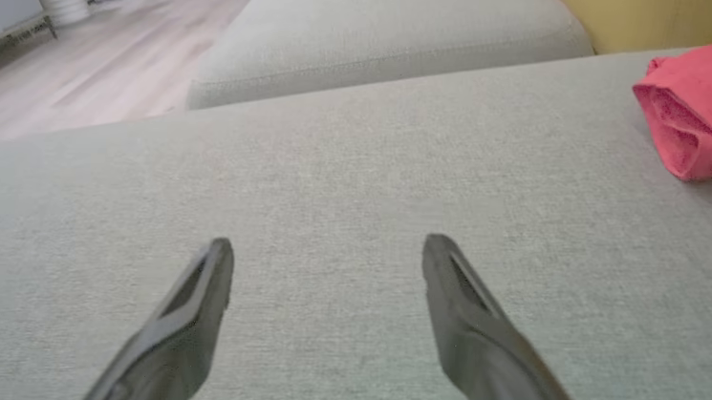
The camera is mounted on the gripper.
Q1. camera to the spot at (379, 255) distance pls
Report lengths in centimeters. Digits only.
A1. 22.6

Q2. camera to the spot at (621, 131) distance pls
Report lengths in centimeters. Digits only.
A2. 29.3

Q3. camera to the spot at (47, 7) distance pls
Report lengths in centimeters. Digits only.
A3. 280.6

Q4. camera to the spot at (166, 13) distance pls
Report lengths in centimeters. Digits only.
A4. 281.7

Q5. camera to the spot at (542, 123) distance pls
Report lengths in centimeters. Digits only.
A5. 31.0

Q6. camera to the spot at (308, 265) distance pls
Report lengths in centimeters. Digits only.
A6. 22.6

Q7. What depth does the camera see the spot at (623, 197) at? Report lengths in centimeters. Digits only.
A7. 24.2

Q8. The spot at (542, 123) from the spot at (621, 131), distance? Report lengths in centimeters. Digits only.
A8. 4.5

